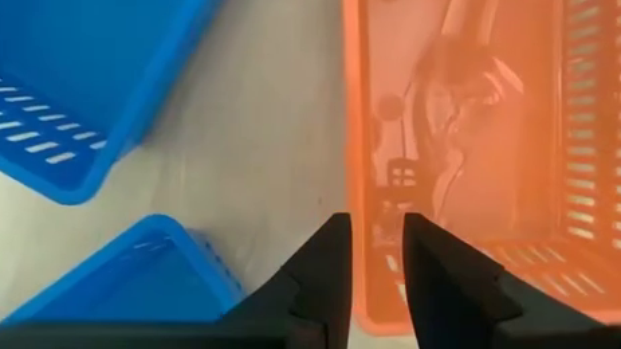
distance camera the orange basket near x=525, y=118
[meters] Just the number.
0.186
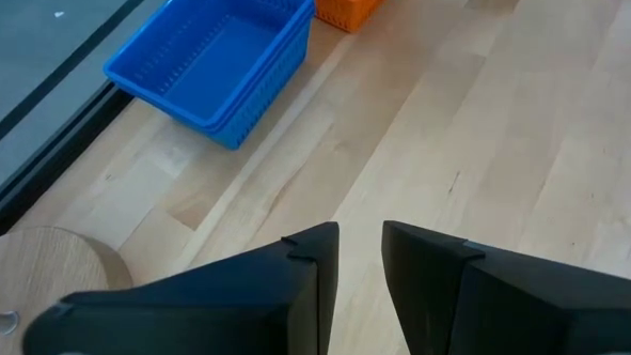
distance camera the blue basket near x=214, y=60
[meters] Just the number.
0.373
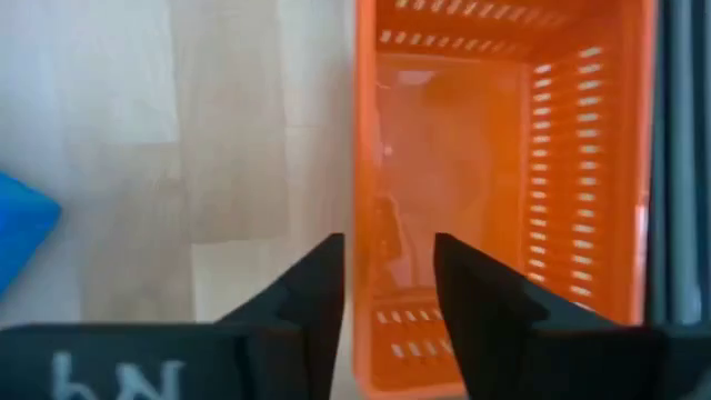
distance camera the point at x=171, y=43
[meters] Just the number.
0.159
